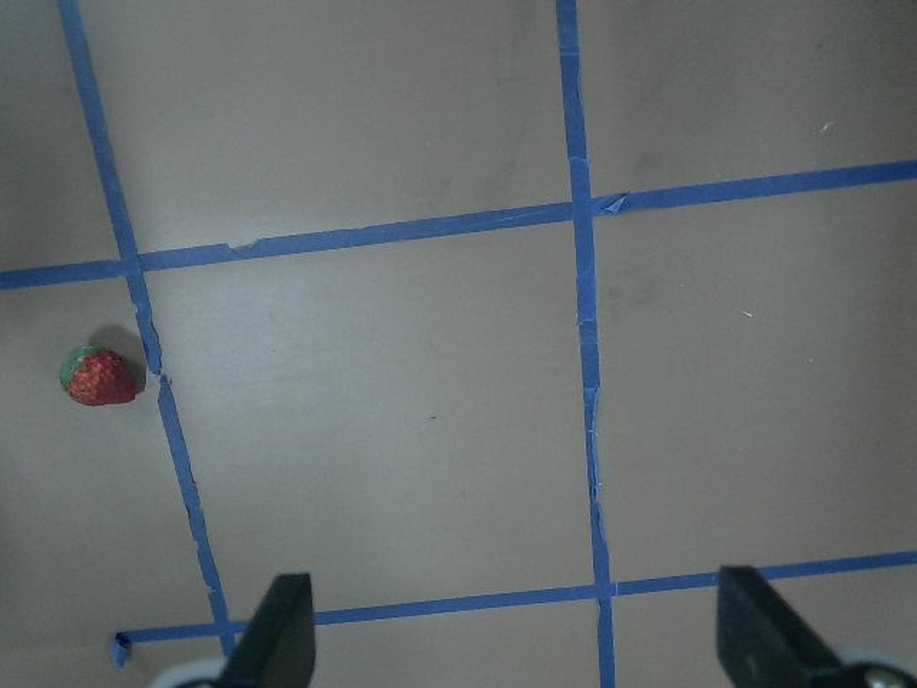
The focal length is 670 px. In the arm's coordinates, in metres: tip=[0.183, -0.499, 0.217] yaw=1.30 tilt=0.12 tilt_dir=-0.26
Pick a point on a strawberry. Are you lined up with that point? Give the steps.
Strawberry: at (96, 379)
Going straight down, the gripper lands at: (484, 362)
Error right in the image ≈ -0.201 m
Error up in the image ≈ 0.004 m
Image right, in the arm's axes = (cos(yaw), sin(yaw)) = (cos(1.30), sin(1.30)) = (0.267, 0.964)
Image up, in the arm's axes = (-sin(yaw), cos(yaw)) = (-0.964, 0.267)
Move = error right * image right + error up * image up = -0.201 * (0.267, 0.964) + 0.004 * (-0.964, 0.267) = (-0.058, -0.193) m
Goal = tip + move = (0.183, -0.499) + (-0.058, -0.193) = (0.125, -0.692) m
Distance to move = sqrt((-0.058)^2 + (-0.193)^2) = 0.202 m
Lined up (within 0.02 m)? 0.202 >= 0.02, so no
